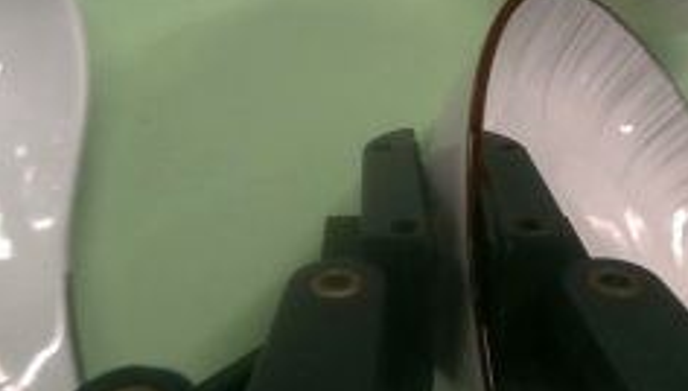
How far is the spot at pixel 473,164 away from the plate at 651,188?
A. 2.4 inches B. 5.2 inches C. 1.1 inches D. 11.1 inches
B.
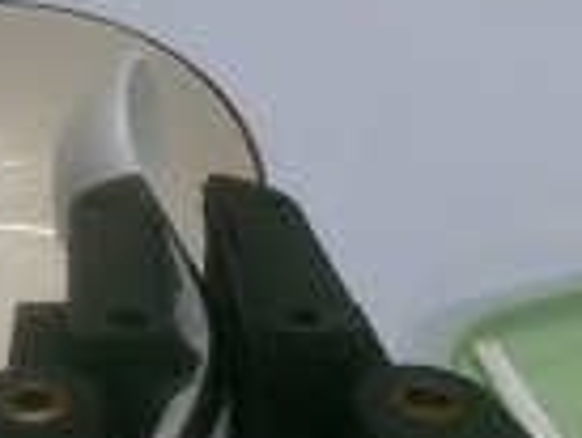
How far is the spot at pixel 558,201 away from the spot at pixel 448,138?
A. 0.9 inches B. 0.5 inches C. 1.6 inches
C.
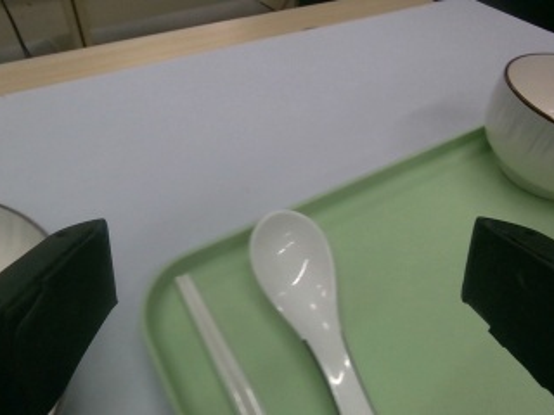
How far is the spot at pixel 511,184 away from the spoon at 302,280?
A. 7.4 inches B. 3.8 inches
A.
